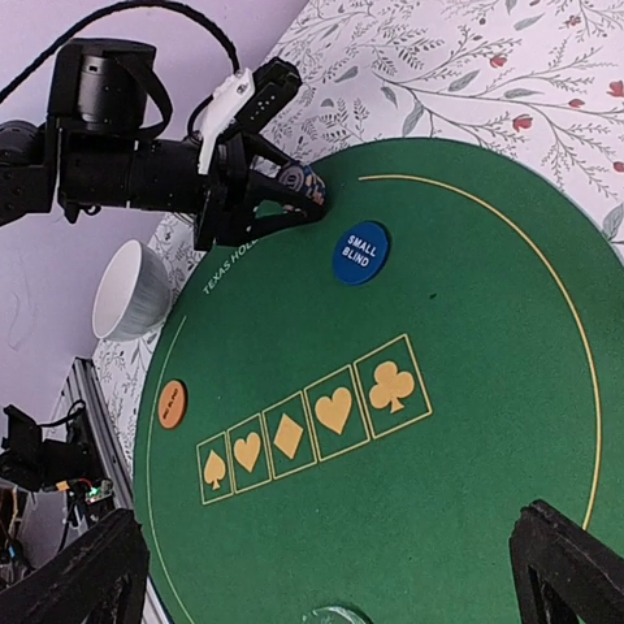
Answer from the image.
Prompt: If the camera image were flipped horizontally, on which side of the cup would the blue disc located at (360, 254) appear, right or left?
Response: left

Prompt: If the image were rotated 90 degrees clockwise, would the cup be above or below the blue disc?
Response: above

